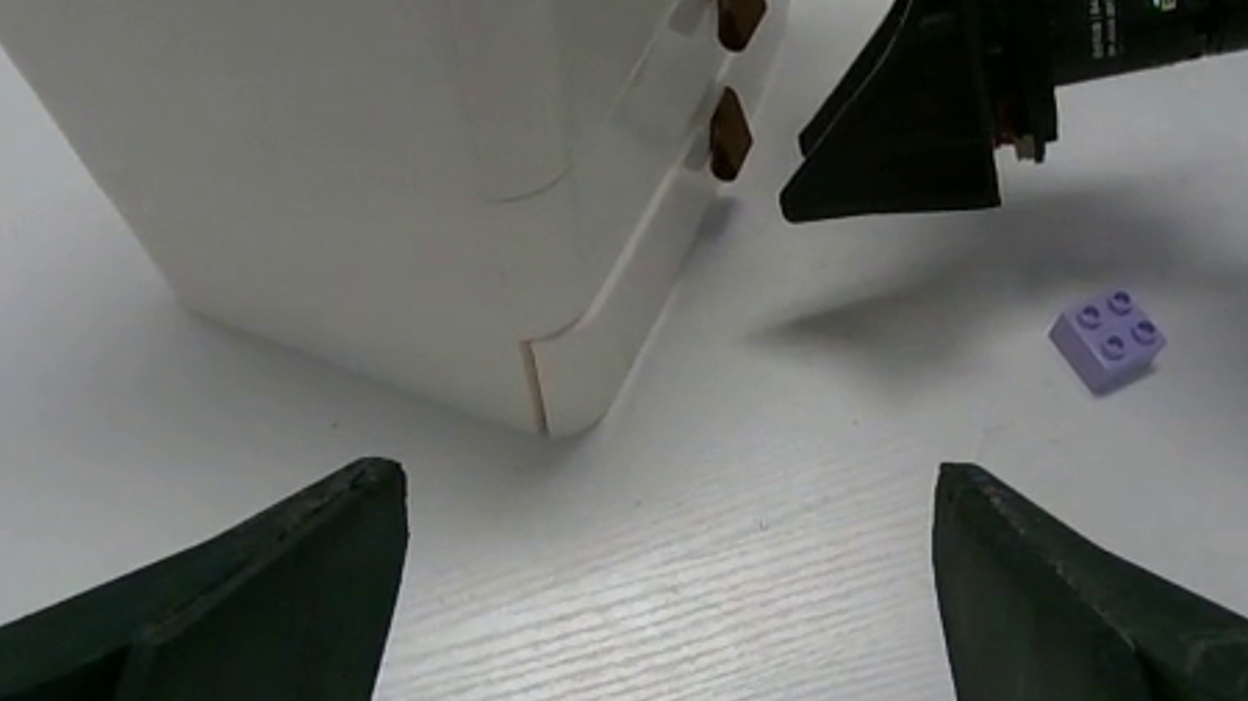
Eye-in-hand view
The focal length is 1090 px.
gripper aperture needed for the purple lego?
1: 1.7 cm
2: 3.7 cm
2
